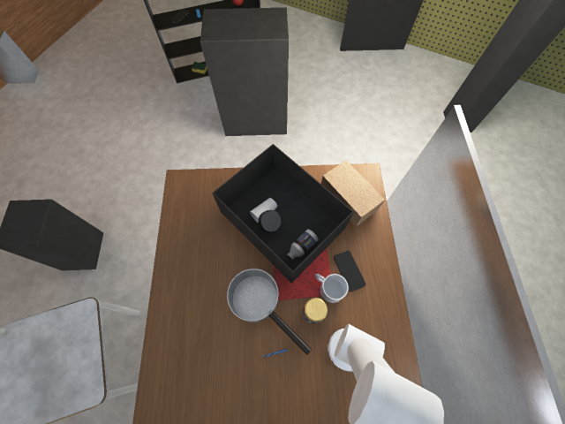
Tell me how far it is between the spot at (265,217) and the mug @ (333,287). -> 0.354 metres
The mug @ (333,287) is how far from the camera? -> 1.116 metres
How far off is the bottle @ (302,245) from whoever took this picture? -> 1.123 metres
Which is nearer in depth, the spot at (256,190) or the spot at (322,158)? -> The spot at (256,190)
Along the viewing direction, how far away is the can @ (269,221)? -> 1.140 metres
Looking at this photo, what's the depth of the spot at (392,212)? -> 1.643 metres
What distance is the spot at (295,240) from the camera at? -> 1.189 metres
